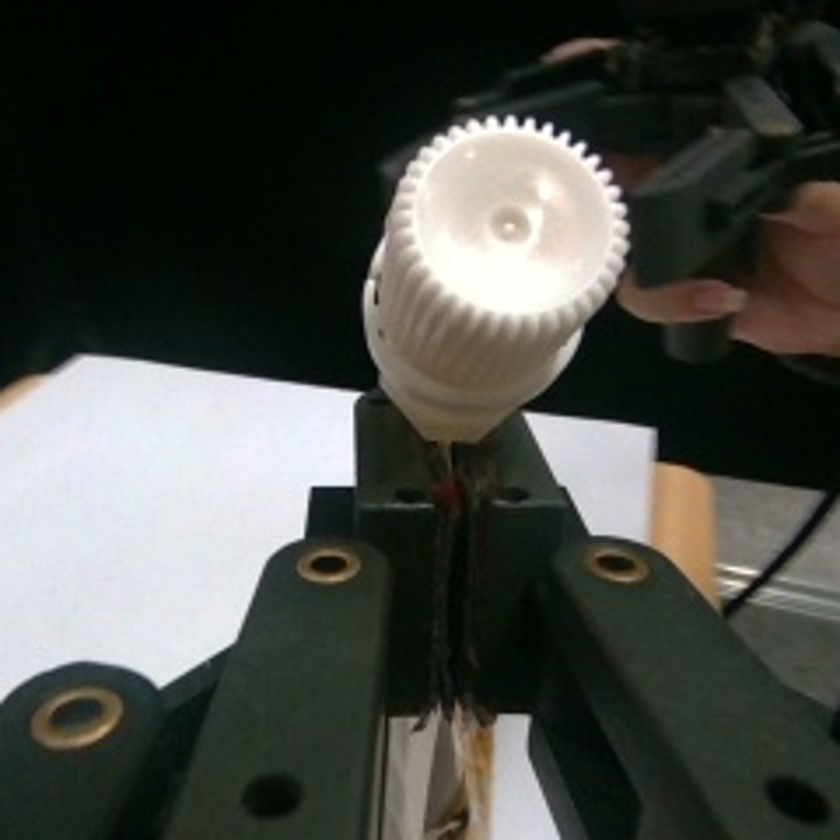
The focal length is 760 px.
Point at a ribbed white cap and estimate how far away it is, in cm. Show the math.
Location: (498, 267)
Edge pixels: (387, 221), (580, 335)
Apparent size = sqrt((580 - 387)^2 + (335 - 221)^2) = 224 px
Physical size: about 2.2 cm
Distance = focal length * physical size / apparent size = 760 * 2.2 / 224 = 7.5 cm
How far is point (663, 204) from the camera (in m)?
0.16
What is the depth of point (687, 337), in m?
0.28
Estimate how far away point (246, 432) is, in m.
0.57
